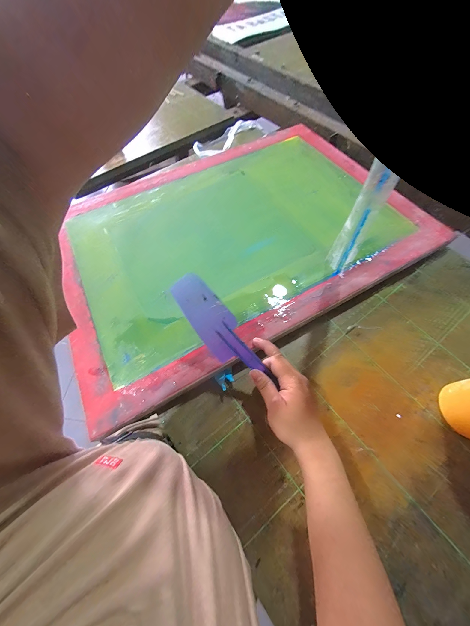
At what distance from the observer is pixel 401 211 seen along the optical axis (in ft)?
1.43

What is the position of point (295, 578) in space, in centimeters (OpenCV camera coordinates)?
(6.6, 28.9, 24.2)

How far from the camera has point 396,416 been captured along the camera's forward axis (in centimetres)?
31.0

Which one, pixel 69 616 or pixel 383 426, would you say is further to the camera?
pixel 383 426

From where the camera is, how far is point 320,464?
0.23 meters

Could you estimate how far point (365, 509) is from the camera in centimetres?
26.3

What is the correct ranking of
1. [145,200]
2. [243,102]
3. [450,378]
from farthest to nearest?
1. [243,102]
2. [145,200]
3. [450,378]

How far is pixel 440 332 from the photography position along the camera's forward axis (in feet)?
1.19

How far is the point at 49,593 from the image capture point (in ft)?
0.36

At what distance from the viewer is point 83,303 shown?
1.232ft

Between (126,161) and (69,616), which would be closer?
(69,616)

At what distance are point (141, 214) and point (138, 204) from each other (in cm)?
3.0

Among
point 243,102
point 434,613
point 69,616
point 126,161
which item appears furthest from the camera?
point 243,102

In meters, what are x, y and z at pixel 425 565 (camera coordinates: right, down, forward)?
(0.209, 0.277, 0.244)

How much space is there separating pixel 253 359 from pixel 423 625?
0.31 meters

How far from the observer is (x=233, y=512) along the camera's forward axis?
0.879 ft

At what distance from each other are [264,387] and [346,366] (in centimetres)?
14.9

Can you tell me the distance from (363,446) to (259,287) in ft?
0.88

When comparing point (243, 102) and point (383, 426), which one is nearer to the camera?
point (383, 426)

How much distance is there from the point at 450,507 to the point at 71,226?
740 mm

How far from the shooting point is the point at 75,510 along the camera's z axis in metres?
0.14

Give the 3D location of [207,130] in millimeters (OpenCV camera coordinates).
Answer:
(-83, -548, 669)

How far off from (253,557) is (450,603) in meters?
0.20
